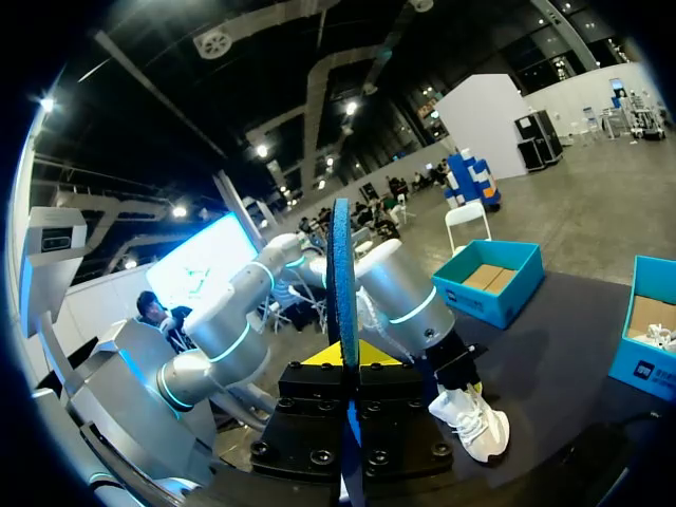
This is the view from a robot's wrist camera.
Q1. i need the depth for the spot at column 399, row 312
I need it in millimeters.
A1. Roughly 341mm

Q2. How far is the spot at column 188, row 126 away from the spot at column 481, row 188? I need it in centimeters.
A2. Roughly 625.0cm

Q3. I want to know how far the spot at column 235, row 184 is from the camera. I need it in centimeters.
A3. Roughly 573.0cm

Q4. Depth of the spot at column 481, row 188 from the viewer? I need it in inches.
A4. Roughly 131.0in

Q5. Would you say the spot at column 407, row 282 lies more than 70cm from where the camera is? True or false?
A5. False

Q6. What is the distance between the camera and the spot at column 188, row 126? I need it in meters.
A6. Roughly 3.311m

